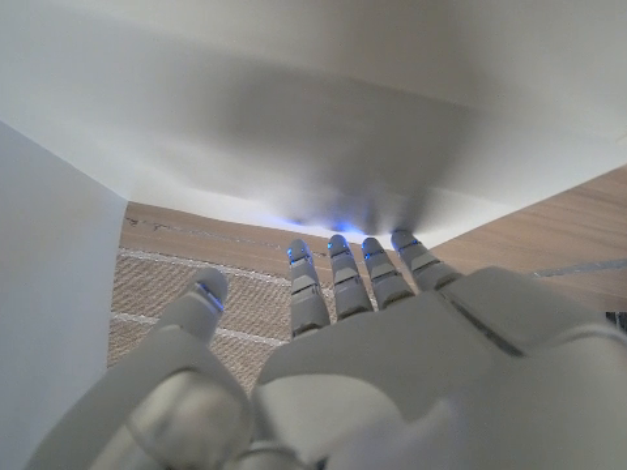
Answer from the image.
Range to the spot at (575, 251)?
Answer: roughly 17.0 centimeters
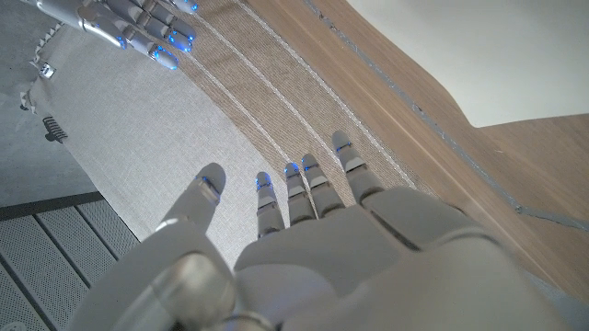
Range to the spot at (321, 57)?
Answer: roughly 46.4 centimeters
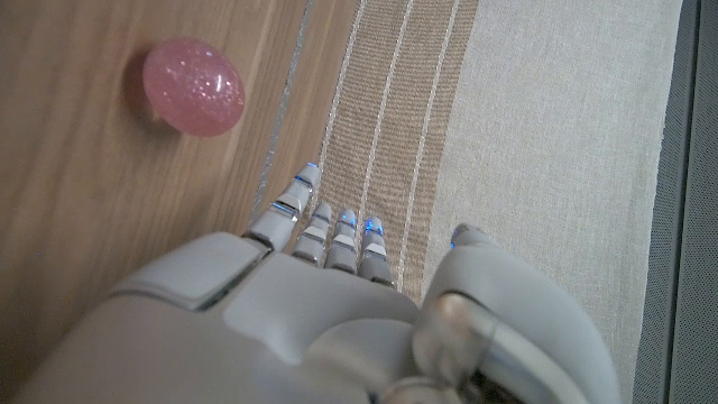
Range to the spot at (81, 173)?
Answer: roughly 9.7 centimeters
